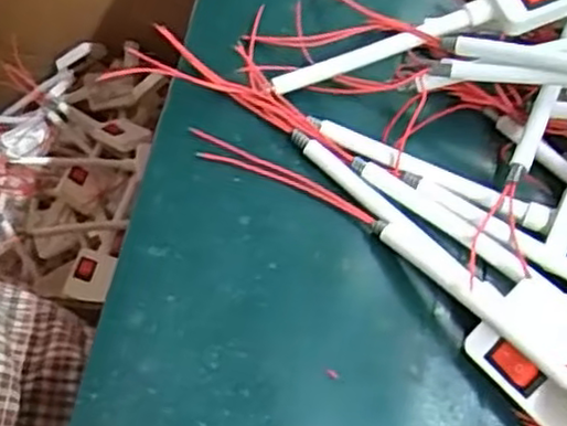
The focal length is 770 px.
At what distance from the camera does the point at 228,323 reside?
0.291 meters

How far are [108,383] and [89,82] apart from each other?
543 mm

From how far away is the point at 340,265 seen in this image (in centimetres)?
30.9

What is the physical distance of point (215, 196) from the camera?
31.8 cm

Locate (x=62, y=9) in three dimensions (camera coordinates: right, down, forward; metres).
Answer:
(-0.227, -0.209, 0.782)

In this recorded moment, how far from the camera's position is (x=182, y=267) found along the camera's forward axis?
0.301 metres

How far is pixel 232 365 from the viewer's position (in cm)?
28.3

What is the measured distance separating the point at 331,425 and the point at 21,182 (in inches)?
21.22

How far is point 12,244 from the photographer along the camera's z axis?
28.05 inches

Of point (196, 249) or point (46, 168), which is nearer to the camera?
point (196, 249)

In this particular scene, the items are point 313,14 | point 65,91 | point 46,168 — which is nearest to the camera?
point 313,14

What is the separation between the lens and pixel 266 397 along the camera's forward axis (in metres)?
0.279

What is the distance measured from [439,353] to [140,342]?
0.374 feet

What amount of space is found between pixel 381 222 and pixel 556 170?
8.3 centimetres

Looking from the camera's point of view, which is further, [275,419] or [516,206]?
[516,206]

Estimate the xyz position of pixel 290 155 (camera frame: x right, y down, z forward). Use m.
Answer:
(0.003, -0.025, 0.331)

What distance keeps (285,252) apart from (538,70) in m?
0.130

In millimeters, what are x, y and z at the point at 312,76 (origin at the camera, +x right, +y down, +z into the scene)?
(13, -62, 349)

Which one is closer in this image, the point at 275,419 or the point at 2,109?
the point at 275,419

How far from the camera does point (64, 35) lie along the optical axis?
2.660 feet

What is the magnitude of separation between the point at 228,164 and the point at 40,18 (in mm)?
557

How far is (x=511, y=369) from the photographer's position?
27.6cm

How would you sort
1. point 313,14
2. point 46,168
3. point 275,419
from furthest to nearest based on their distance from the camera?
1. point 46,168
2. point 313,14
3. point 275,419
